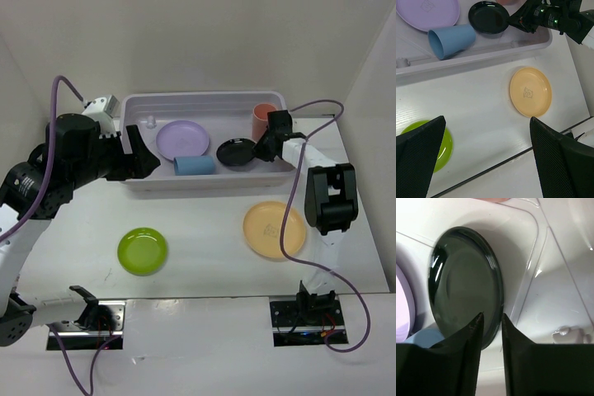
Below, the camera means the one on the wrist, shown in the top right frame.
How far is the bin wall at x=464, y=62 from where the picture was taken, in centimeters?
43
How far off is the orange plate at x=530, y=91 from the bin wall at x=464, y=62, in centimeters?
32
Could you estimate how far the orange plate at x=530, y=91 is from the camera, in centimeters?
65
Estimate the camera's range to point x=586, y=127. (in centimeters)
76
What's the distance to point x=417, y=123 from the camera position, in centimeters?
46
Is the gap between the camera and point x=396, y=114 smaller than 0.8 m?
Yes
